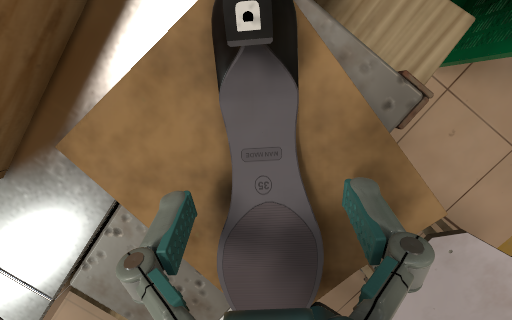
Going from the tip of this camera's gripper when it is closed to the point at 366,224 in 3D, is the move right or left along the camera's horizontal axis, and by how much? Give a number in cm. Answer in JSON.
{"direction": "right", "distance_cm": 3.5}

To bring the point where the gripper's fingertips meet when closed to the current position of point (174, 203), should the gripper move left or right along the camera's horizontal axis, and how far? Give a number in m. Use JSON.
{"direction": "left", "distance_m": 0.040}

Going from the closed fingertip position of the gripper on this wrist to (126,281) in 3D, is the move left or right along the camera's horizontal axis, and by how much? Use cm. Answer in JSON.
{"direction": "left", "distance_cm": 4.7}

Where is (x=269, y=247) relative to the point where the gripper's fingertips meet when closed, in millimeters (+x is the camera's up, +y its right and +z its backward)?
(-31, 2, -20)

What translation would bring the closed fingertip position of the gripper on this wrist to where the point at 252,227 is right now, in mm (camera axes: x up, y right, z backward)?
(-20, -7, -18)

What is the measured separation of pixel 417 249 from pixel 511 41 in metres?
0.713

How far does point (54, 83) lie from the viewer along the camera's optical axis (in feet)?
0.484

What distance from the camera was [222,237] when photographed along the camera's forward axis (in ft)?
0.457

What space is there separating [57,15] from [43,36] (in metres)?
0.013

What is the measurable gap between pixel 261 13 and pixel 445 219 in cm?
116.7

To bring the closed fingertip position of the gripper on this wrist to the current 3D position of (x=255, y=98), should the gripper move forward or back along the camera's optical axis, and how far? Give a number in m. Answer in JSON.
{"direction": "forward", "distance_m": 0.020}

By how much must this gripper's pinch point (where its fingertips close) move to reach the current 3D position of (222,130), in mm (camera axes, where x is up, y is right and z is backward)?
(34, -25, -28)

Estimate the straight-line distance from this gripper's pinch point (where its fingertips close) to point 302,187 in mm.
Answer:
27

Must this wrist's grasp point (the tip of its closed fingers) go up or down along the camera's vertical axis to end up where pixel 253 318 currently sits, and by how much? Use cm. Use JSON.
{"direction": "down", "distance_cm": 2.0}

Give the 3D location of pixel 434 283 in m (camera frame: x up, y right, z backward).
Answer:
(-0.238, 0.344, -0.481)

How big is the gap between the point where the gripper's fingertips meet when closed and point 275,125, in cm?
4.2

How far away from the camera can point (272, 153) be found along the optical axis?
0.457ft

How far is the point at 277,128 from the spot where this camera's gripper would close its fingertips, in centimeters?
4.1

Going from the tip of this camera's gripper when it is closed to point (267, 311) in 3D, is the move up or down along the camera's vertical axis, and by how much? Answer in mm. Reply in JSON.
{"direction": "down", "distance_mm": 19}

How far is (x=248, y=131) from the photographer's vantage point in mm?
141
